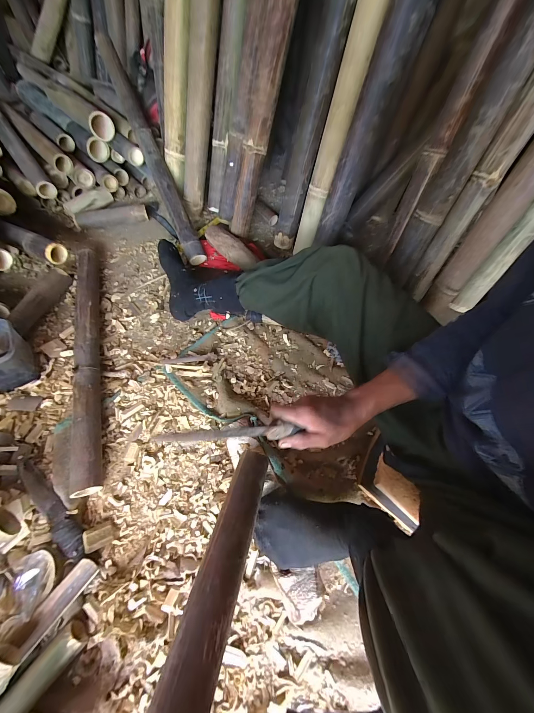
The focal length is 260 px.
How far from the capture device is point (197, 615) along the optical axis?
0.931ft

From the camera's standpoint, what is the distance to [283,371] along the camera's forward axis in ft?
2.20

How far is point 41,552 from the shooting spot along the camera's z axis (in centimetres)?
44.8

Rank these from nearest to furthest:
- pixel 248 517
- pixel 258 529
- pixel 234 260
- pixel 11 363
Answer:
pixel 248 517 → pixel 258 529 → pixel 11 363 → pixel 234 260

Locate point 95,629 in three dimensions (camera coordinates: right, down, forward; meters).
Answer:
(-0.270, 0.428, 0.418)

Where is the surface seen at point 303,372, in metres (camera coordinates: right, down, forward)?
(0.094, 0.037, 0.668)

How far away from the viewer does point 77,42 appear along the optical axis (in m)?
1.04

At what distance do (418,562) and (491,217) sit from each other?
0.66m

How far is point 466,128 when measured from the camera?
19.06 inches

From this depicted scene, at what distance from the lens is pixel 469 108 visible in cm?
48.8

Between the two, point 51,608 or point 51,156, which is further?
point 51,156

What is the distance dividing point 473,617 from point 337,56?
90.0cm

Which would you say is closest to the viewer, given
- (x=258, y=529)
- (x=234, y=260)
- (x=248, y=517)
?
(x=248, y=517)

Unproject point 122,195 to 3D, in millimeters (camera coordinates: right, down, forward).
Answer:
(-533, -598, 937)

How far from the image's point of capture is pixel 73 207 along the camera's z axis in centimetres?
86.0

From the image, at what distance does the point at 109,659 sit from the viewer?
40.9 cm

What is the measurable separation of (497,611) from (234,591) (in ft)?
0.93

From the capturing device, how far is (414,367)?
15.34 inches

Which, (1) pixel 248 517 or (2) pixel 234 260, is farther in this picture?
(2) pixel 234 260

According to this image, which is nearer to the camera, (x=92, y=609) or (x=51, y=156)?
(x=92, y=609)

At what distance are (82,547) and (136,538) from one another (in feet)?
0.28

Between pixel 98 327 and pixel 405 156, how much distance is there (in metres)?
1.02

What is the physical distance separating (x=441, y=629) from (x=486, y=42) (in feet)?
2.65
